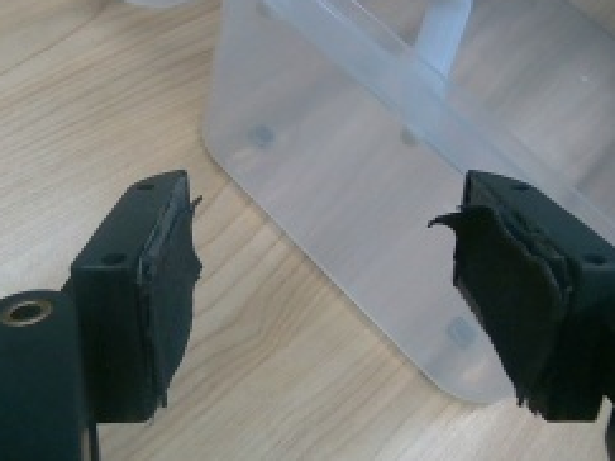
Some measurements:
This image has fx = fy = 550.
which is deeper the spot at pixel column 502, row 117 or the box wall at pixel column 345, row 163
The spot at pixel column 502, row 117.
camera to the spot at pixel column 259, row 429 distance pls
18.6cm.
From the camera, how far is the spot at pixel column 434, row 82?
13.9cm.
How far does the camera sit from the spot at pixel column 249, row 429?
18.5cm.
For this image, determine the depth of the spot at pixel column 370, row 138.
16.8cm.
